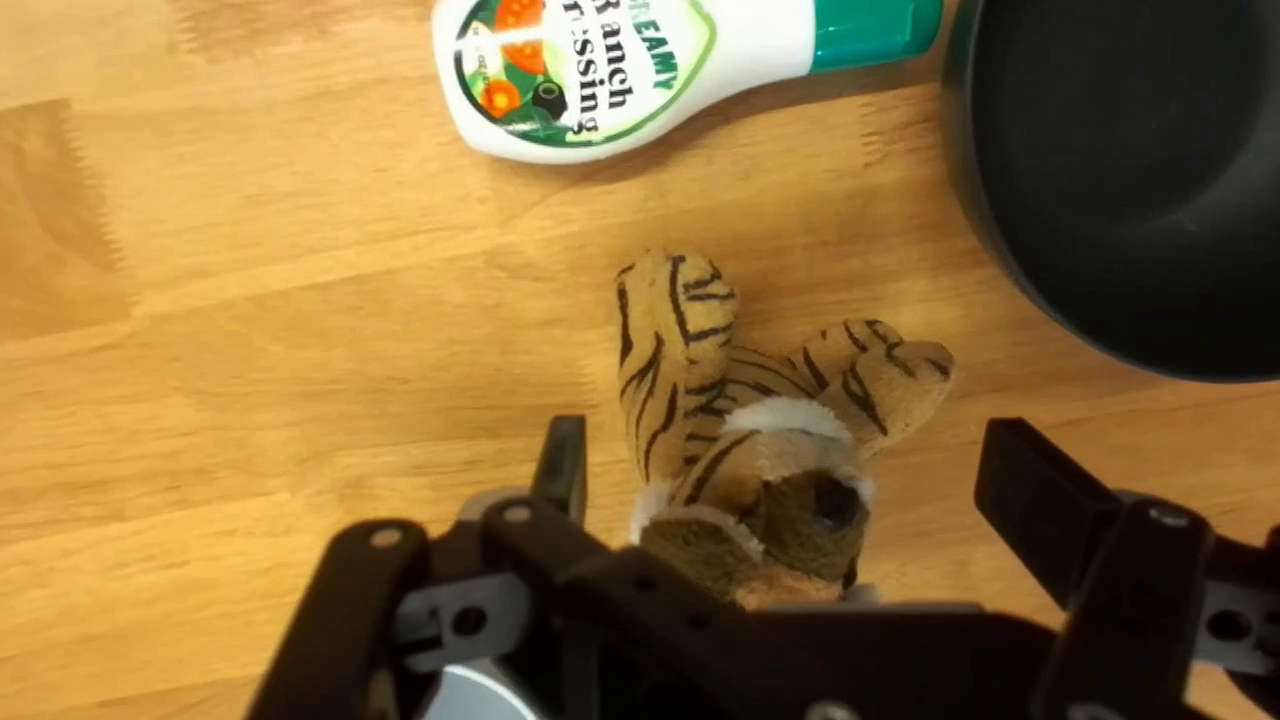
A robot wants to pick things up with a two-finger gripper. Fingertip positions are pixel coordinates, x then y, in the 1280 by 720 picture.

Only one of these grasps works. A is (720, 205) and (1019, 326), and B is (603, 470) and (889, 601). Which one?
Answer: B

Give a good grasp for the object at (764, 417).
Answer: [[687, 604], [838, 312]]

